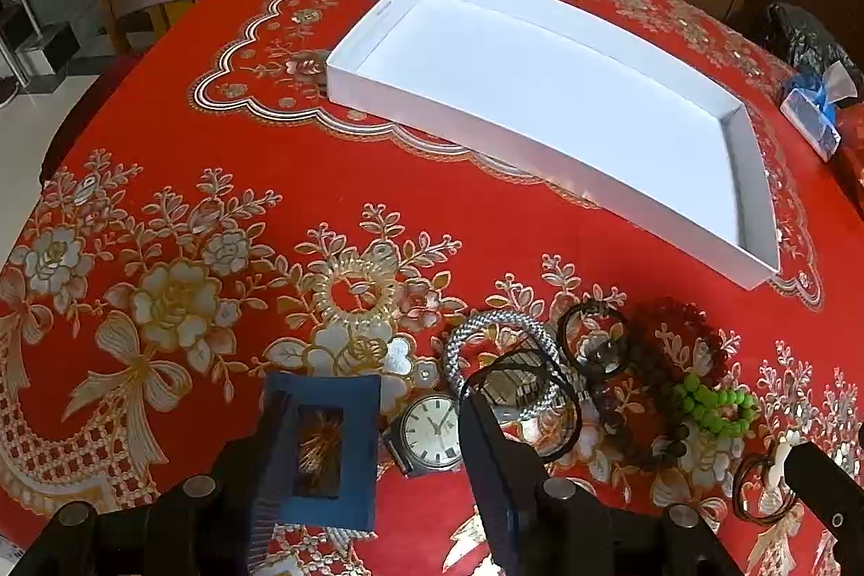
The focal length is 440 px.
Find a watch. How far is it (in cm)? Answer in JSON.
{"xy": [422, 439], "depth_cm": 18.3}
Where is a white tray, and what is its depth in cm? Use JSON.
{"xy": [489, 65], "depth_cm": 29.3}
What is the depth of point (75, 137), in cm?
67.6
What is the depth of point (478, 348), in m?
0.211
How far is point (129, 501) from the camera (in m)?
0.172
